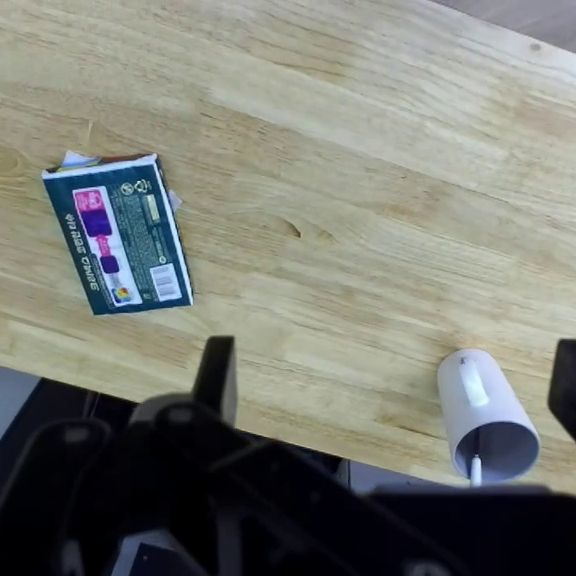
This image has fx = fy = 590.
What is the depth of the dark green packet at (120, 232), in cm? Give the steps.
Physical size ≈ 11.3 cm
Edge pixels: (70, 252), (174, 212)
Size in pixels = √((174 − 70)² + (252 − 212)²) = 111 px
Distance from the camera = focal length × physical size ÷ size in pixels = 590 × 11.3 ÷ 111 = 60.1 cm
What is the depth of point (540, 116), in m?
0.532
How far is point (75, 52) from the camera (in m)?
0.523
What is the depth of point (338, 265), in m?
0.615
